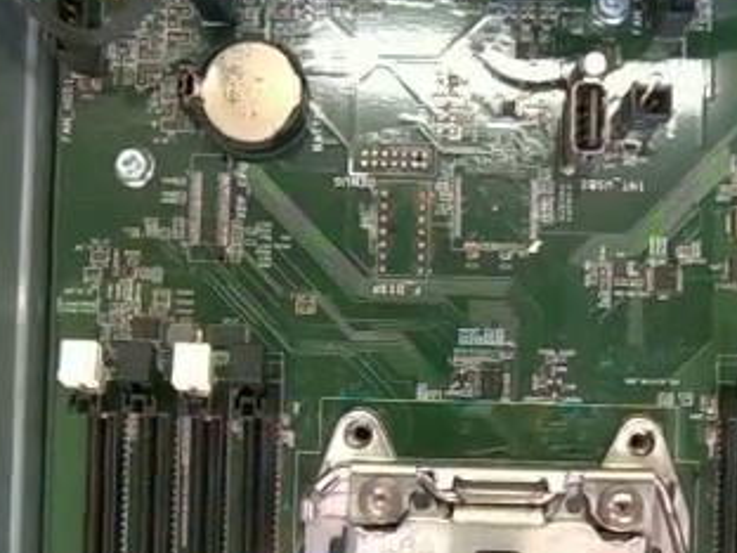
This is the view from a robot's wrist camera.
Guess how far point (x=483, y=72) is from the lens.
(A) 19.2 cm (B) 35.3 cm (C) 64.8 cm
(A) 19.2 cm

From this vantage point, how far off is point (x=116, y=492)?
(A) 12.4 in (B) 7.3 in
(B) 7.3 in

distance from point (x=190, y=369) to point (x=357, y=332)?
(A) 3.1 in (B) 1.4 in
(B) 1.4 in

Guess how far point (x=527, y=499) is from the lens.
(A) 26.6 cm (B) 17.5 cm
(B) 17.5 cm

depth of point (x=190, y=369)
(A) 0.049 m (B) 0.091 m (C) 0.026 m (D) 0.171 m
(D) 0.171 m

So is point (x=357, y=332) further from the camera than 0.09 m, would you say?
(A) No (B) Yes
(B) Yes

